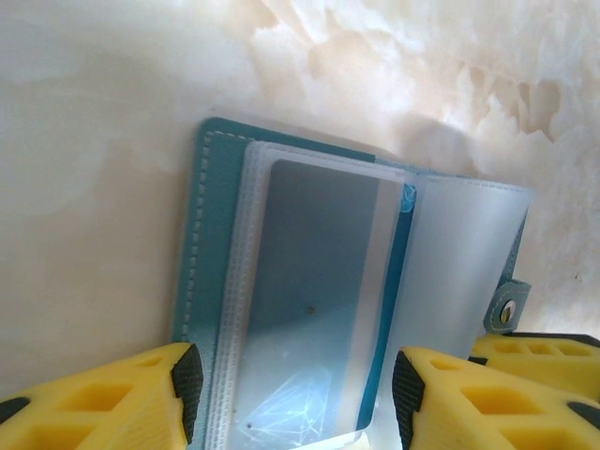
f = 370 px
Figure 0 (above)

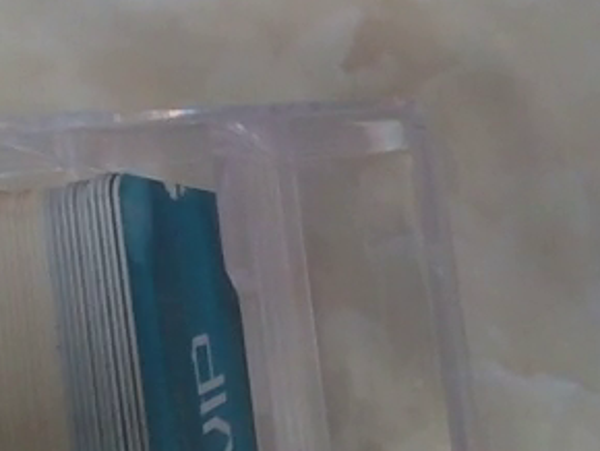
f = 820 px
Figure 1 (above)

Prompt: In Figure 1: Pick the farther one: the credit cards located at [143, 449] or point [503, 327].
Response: point [503, 327]

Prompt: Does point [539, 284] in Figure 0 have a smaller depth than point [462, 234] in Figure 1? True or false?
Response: false

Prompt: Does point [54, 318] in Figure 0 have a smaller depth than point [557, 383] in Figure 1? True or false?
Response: true

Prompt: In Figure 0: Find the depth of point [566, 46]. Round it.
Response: 17 centimeters

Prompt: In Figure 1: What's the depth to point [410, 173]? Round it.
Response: 18 centimeters

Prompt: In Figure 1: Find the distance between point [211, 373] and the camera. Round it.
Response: 12 centimeters

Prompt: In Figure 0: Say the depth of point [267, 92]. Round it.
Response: 10 centimeters

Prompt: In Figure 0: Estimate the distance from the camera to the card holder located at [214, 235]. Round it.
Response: 9 centimeters

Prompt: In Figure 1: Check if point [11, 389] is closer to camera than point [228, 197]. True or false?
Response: true

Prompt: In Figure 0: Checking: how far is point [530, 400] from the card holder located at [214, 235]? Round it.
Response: 7 centimeters

